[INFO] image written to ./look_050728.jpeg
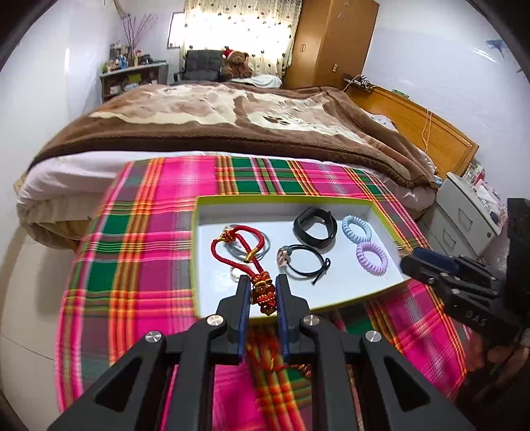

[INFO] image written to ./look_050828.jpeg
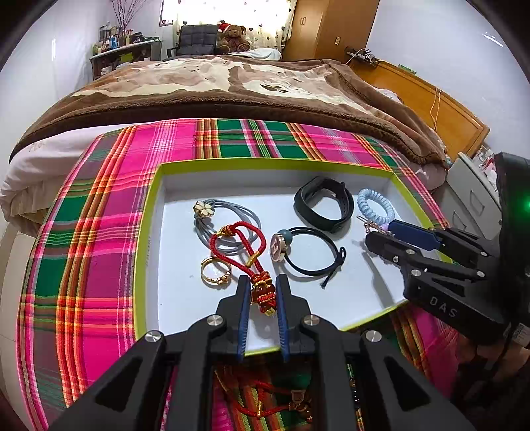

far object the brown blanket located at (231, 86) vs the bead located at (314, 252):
the brown blanket
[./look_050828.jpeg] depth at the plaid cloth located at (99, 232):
138 millimeters
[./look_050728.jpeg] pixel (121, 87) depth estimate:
1427 millimeters
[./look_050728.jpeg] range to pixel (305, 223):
271 millimeters
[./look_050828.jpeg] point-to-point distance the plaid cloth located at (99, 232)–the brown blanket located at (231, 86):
675 millimeters
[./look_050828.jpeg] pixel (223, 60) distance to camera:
1007 millimeters
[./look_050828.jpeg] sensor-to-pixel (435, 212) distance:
252 millimeters
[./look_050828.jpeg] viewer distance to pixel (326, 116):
434 millimeters
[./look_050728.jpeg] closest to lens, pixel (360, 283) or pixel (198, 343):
pixel (198, 343)
